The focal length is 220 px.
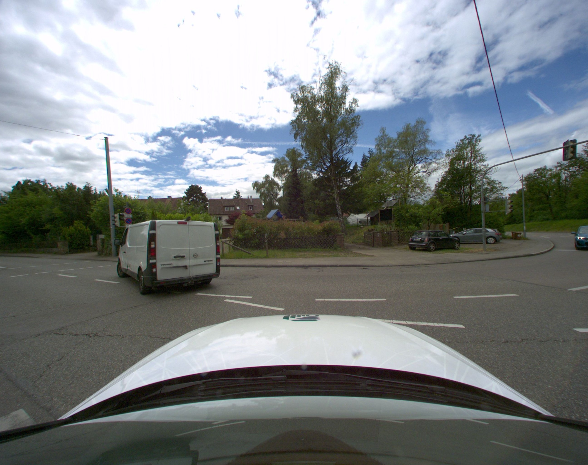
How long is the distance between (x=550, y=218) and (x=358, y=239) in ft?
282

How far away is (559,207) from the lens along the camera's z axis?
6753 cm

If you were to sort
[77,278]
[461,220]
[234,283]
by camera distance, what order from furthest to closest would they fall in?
[461,220] → [77,278] → [234,283]

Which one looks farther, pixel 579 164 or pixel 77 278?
pixel 579 164

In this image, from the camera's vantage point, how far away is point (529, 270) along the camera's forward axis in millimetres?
7910

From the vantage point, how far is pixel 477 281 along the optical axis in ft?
21.1

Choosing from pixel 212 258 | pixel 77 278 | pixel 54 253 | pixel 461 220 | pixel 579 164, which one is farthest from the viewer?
pixel 579 164

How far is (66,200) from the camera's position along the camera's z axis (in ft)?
73.6

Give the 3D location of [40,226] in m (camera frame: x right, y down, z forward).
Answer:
(-27.65, -0.46, 23.64)

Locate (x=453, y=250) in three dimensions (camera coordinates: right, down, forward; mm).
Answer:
(10085, 1226, 14318)

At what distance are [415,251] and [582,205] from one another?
6434cm

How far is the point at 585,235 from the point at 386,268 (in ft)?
50.9

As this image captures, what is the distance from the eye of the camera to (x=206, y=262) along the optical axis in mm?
5919

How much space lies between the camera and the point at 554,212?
6202 cm

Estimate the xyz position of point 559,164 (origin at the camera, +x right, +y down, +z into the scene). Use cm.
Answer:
(6979, -1752, 5872)

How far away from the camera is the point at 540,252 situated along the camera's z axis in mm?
13462

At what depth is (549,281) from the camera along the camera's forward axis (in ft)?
19.9

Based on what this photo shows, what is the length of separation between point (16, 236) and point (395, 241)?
43.6 meters

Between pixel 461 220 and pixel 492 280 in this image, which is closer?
pixel 492 280

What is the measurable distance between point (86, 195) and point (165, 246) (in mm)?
27162

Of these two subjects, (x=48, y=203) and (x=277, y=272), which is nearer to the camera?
(x=277, y=272)

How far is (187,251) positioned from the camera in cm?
557

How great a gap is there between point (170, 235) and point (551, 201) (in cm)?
9260
